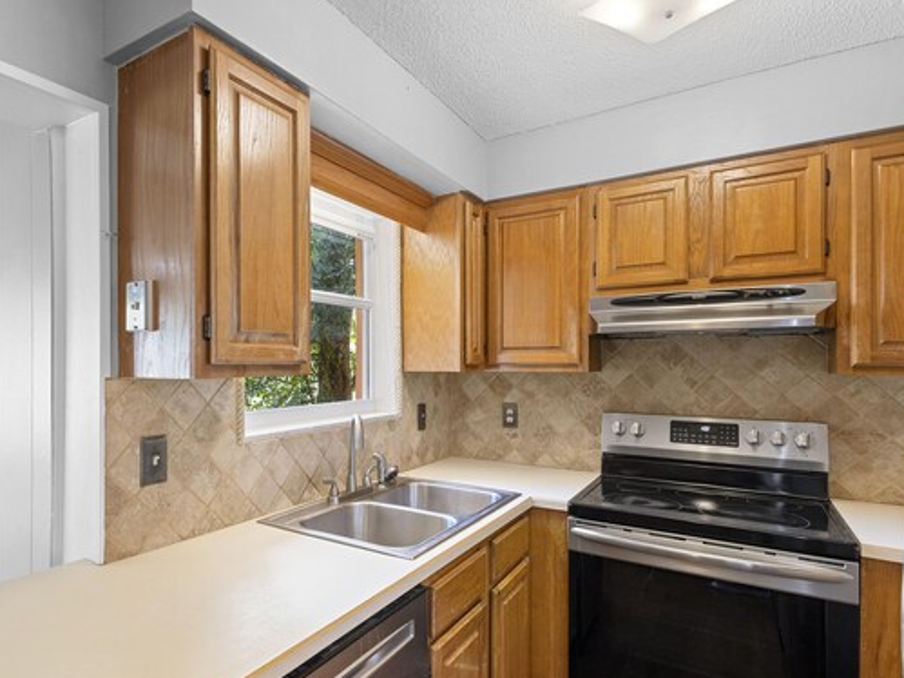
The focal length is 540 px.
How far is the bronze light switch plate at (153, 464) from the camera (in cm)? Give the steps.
Edge pixels: (153, 435), (153, 485)
Real span ≈ 13.3 cm
Span in the image = 485 - 435 = 50 px
Distance = focal length * real span / span in the image = 540 * 13.3 / 50 = 143.6 cm
